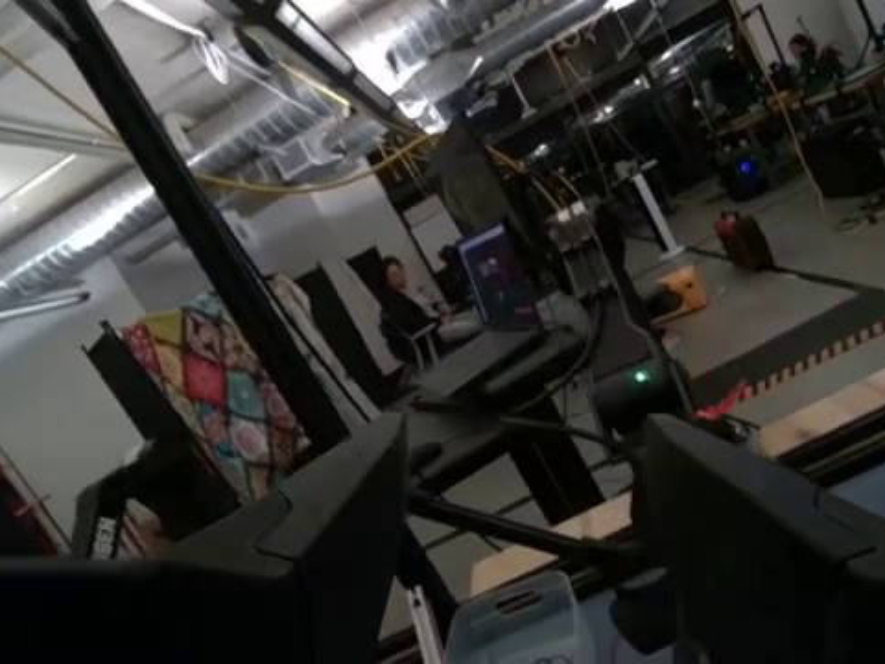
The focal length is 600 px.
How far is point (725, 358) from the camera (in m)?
3.133
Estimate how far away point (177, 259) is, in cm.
528.5
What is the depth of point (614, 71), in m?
5.144
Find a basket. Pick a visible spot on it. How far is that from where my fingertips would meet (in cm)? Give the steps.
Where the fingertips would meet: pixel (532, 437), depth: about 10.9 cm
Basket: pixel (517, 626), depth: about 67.0 cm
Ahead = object depth - fingertip depth = 67.0 - 10.9 = 56.1 cm
Right of the fingertips: about 3.7 cm
Down from the fingertips: about 30.8 cm
Total distance = sqrt(ahead^2 + right^2 + down^2) = sqrt(56.1^2 + 3.7^2 + 30.8^2) = 64.1 cm
